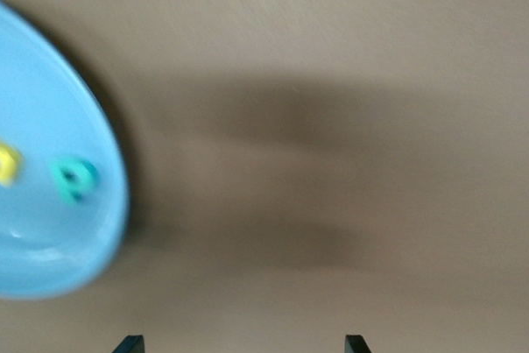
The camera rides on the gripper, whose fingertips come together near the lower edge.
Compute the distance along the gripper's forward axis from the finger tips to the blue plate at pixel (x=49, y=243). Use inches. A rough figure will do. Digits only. 3
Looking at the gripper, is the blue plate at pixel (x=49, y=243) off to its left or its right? left
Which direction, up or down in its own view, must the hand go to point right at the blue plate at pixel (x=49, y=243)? up
